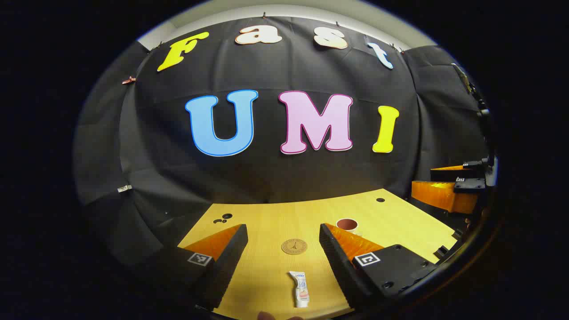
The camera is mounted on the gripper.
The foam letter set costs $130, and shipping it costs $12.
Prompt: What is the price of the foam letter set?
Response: The foam letter set costs $130.

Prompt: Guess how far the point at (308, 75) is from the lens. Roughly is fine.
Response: 53 cm

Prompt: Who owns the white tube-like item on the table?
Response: I can't tell who owns it from the photo.

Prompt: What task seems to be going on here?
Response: Handling small tabletop items with a gripper

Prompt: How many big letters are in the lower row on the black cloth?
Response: Three letters

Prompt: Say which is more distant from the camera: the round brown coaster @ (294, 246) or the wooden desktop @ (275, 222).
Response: The wooden desktop

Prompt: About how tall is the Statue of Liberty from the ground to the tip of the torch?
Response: It is about 93 metres tall, including its pedestal.

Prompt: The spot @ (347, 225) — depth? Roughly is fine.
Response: 42 cm

